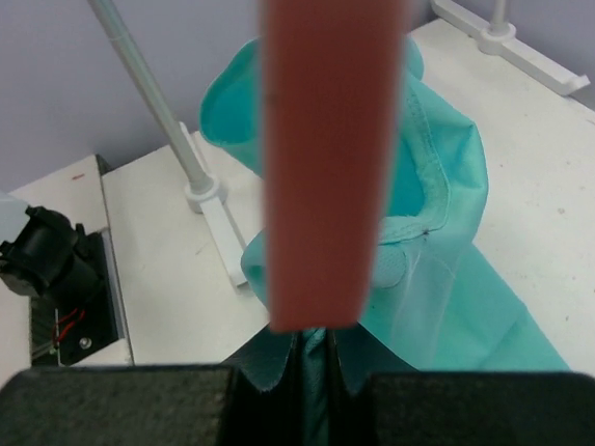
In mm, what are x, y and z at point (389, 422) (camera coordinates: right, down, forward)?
(7, 16, 31)

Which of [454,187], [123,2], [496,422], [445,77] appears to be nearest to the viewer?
[496,422]

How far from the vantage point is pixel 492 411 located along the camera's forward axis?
3.1 centimetres

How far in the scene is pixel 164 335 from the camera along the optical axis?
19.92 inches

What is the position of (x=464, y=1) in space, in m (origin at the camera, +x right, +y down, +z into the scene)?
(0.312, -0.414, 0.752)

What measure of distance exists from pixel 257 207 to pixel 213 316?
0.171m

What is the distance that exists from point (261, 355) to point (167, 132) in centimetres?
49.6

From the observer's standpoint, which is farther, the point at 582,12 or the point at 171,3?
the point at 171,3

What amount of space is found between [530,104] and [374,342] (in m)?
0.637

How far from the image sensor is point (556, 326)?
0.400 m

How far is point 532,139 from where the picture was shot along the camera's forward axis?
0.554m

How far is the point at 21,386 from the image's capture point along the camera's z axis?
35 mm

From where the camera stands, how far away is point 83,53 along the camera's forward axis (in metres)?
0.642

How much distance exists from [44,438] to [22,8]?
0.722 m

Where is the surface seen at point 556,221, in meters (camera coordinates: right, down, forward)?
(0.310, -0.002, 0.471)

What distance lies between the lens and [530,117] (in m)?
0.580

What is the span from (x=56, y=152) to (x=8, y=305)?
0.278m

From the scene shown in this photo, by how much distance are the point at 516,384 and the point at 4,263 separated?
518mm

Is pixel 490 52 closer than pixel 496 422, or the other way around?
pixel 496 422

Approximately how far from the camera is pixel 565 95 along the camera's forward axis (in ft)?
1.930

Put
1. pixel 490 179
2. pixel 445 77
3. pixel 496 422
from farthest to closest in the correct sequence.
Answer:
pixel 445 77
pixel 490 179
pixel 496 422

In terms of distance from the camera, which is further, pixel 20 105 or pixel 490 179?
pixel 20 105

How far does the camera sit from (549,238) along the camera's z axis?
459mm
